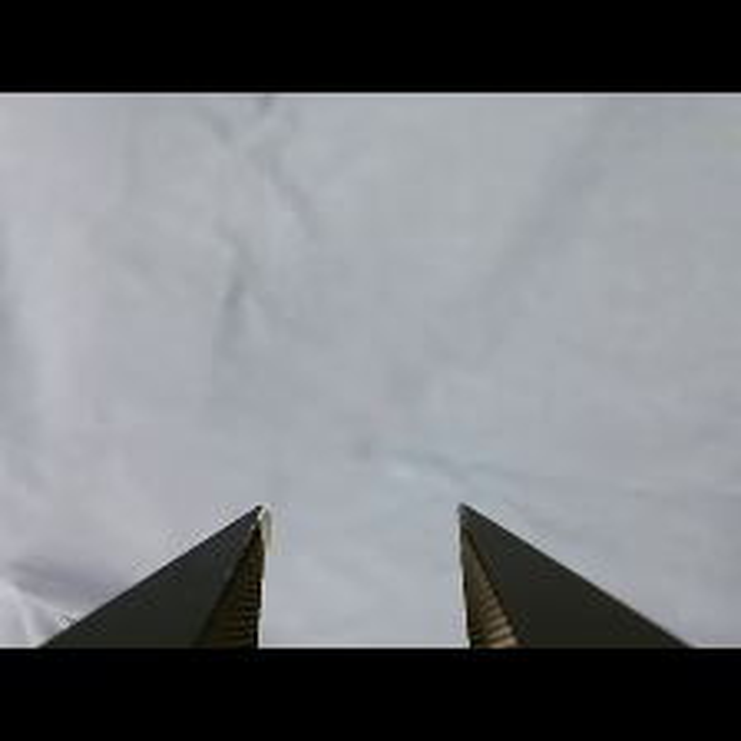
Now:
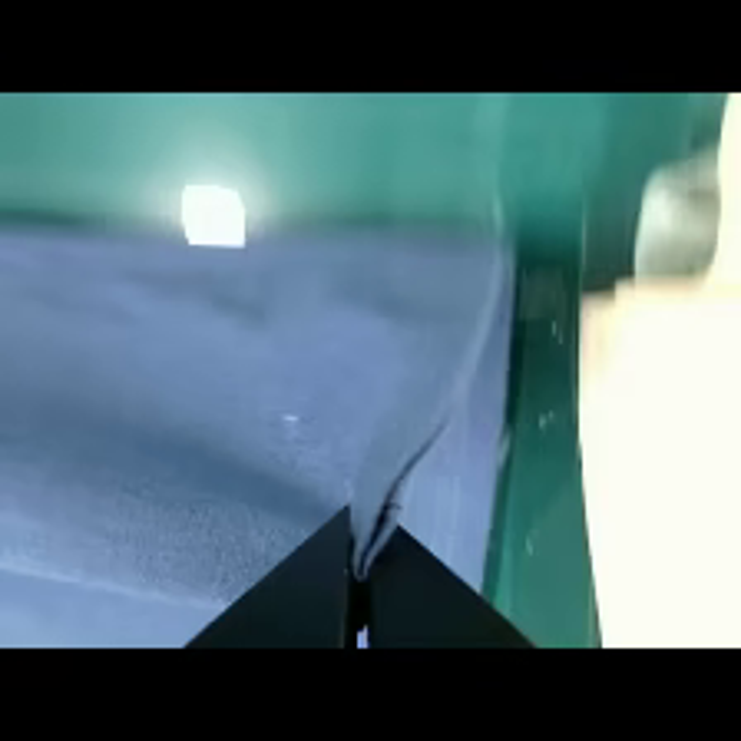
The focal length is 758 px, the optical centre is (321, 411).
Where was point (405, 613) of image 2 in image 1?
on the gripper
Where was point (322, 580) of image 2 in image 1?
on the gripper
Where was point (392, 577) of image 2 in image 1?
on the gripper
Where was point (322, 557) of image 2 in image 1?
on the gripper
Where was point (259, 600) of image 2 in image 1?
on the gripper
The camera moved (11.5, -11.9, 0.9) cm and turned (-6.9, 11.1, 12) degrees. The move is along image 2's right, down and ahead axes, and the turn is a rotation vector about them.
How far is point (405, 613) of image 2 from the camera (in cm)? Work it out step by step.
Same point in image 1: it moves with the camera, so can't triangulate
Depth by eye ≈ 11.5 cm
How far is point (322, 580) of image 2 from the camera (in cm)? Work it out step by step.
Same point in image 1: it moves with the camera, so can't triangulate
Depth by eye ≈ 12.7 cm
